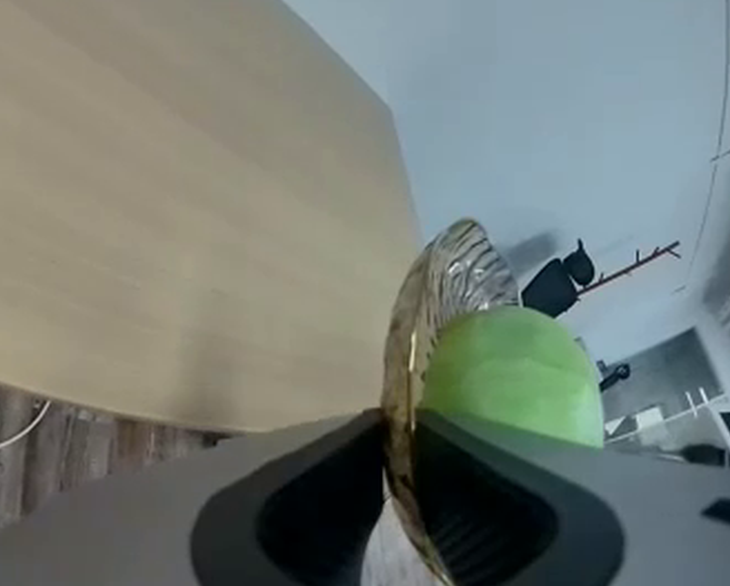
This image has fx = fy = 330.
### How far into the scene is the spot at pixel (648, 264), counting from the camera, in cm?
Approximately 221.1 cm.

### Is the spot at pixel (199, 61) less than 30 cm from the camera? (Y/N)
N.

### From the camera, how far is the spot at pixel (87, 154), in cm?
Approximately 21.7 cm.

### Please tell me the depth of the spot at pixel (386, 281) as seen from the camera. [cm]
Approximately 52.4 cm.

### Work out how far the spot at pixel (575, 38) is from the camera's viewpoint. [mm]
Approximately 771 mm.

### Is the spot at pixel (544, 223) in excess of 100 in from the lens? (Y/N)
N.

